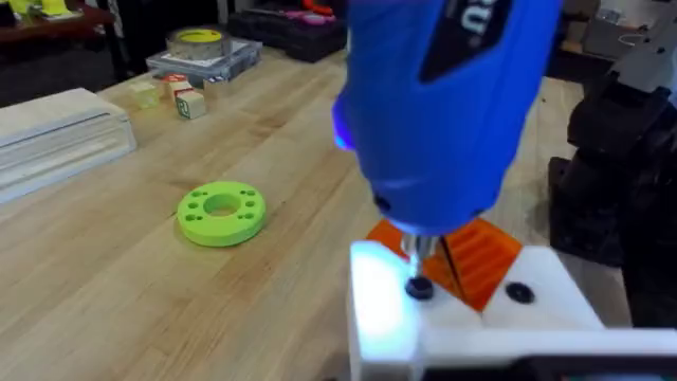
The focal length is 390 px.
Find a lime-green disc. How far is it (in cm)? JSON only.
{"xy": [222, 207], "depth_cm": 41.9}
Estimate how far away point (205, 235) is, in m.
0.37
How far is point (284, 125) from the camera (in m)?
0.59
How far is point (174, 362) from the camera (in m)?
0.28
